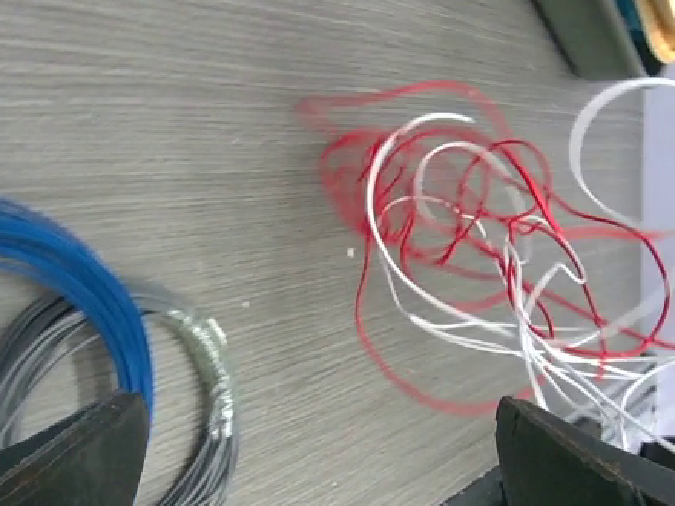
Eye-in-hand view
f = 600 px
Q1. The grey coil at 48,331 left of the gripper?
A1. Yes.

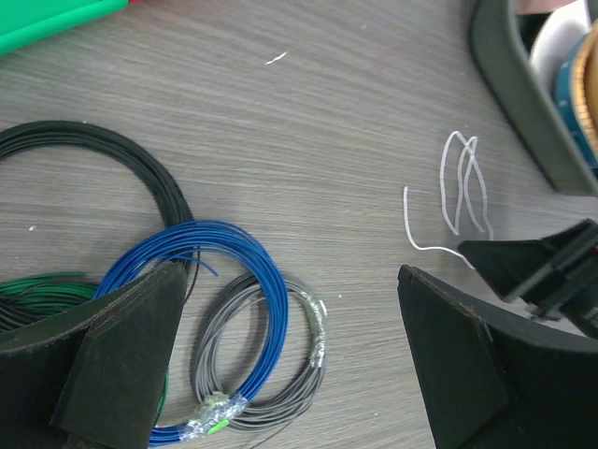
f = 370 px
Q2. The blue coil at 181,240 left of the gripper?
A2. Yes.

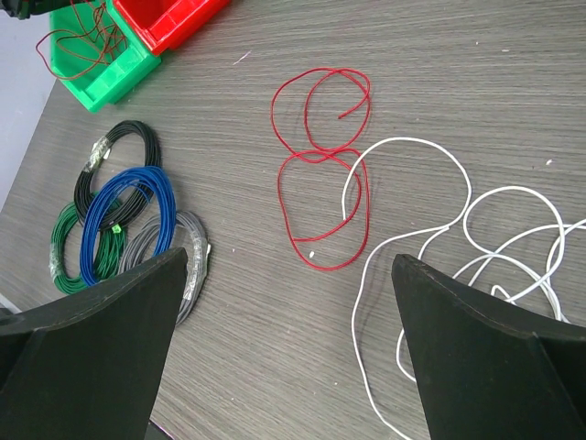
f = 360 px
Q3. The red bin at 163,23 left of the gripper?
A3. Yes.

